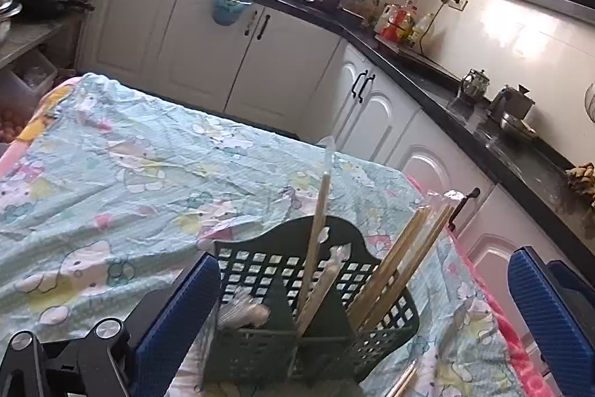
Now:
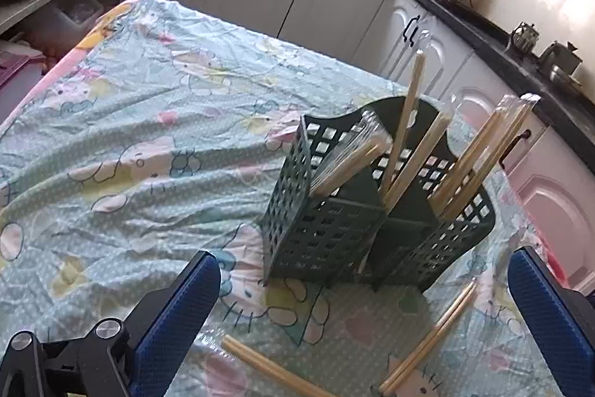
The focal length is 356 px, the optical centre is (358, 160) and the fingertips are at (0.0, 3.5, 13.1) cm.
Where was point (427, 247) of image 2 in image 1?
[352, 352]
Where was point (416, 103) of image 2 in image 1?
[326, 221]
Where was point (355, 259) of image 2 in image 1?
[280, 366]
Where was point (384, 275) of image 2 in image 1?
[315, 374]
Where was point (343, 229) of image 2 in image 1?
[260, 348]
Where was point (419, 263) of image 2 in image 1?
[347, 363]
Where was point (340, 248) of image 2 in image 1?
[263, 360]
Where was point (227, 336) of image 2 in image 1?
out of view
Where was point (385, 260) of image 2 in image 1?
[312, 365]
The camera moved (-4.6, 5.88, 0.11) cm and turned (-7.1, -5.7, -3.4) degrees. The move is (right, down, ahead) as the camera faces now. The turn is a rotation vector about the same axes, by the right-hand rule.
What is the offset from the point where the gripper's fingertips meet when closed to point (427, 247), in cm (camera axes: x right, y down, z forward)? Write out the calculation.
Match in image 1: (352, 352)
Lens distortion: too large to triangulate
Depth ≈ 30.2 cm
Right of the camera ≈ 6.1 cm
Down from the camera ≈ 7.7 cm
From the fingertips = (right, down, depth) − fingertips = (6.1, 7.7, 30.2) − (0.0, 3.5, 13.1) = (6.1, 4.2, 17.1) cm
Is that point where the fingertips would close? no
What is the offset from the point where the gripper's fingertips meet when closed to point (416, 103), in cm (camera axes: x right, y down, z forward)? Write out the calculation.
Match in image 1: (326, 221)
Lens distortion: small
With the camera's turn undone = (326, 221) rotated by (7.1, 5.7, 3.4) degrees = (360, 175)
Shift in y = 175 − 103 = 72 px
Pixels from centre = 175 − 160 = 15 px
Depth = (focal length × move down − pixels from centre × move ahead) / shift = (356 × 5.88 − 15 × 0.11) / 72 = (2093.28 − 1.65) / 72 = 2091.63 / 72 = 29.1 cm
Right of the camera = (x − centre x) × depth / focal length = (416 − 358) × 29.1 / 356 = 4.7 cm
Down from the camera = (y − centre y) × depth / focal length = (103 − 160) × 29.1 / 356 = -4.7 cm
From the fingertips = (right, down, depth) − fingertips = (4.7, -4.7, 29.1) − (0.0, 3.5, 13.1) = (4.7, -8.2, 16.0) cm
Is that point where the fingertips would close? no
